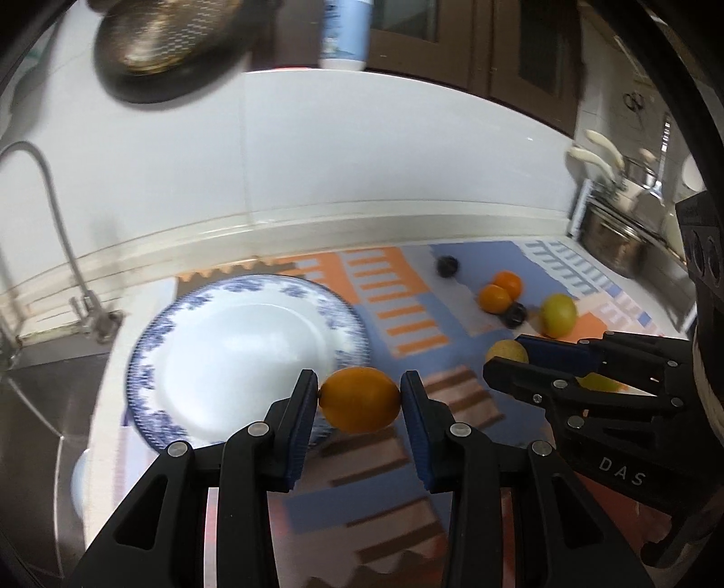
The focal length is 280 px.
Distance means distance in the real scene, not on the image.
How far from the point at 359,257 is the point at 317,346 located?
16.2 centimetres

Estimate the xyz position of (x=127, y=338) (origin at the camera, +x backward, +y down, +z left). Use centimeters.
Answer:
(-22.5, 3.4, 25.2)

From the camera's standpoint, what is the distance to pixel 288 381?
20.3 cm

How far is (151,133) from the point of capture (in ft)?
0.68

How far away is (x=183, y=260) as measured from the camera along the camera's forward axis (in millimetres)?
311

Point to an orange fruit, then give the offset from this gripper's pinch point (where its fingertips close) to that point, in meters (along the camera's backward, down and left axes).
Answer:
(359, 399), offset (0.019, 0.003, 0.000)

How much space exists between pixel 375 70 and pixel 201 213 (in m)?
0.32

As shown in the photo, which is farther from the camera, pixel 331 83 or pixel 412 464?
pixel 331 83

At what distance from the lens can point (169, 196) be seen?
26.8 cm

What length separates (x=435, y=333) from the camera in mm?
259

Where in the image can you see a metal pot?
(619, 239)

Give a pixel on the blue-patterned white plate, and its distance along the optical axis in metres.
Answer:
[235,335], 0.237 metres

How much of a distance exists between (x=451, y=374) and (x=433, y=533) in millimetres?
132

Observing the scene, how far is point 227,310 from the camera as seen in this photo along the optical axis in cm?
25.9

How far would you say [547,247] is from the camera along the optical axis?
45.6 centimetres

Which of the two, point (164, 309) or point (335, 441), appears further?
point (164, 309)

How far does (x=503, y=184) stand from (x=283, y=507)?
54.6 centimetres

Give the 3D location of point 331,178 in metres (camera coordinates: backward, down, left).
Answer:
(-0.334, -0.168, 0.036)

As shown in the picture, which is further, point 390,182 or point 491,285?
point 390,182

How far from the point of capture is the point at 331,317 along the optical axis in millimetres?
255
